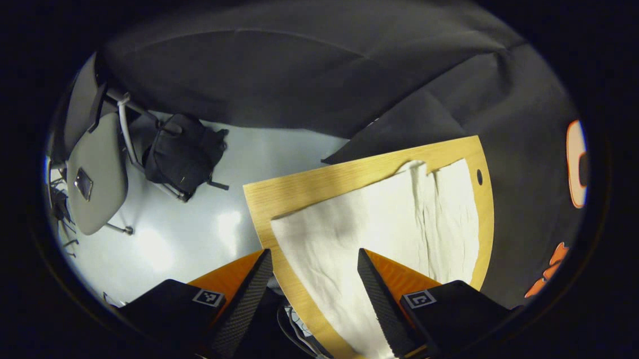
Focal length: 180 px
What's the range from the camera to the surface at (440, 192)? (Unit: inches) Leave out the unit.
10.8
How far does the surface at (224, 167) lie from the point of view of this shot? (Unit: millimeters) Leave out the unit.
743
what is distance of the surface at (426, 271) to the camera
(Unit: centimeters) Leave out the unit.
23.5
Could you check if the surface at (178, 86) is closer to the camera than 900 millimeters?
Yes.
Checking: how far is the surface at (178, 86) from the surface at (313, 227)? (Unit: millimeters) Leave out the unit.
622
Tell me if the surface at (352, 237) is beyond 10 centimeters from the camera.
Yes.
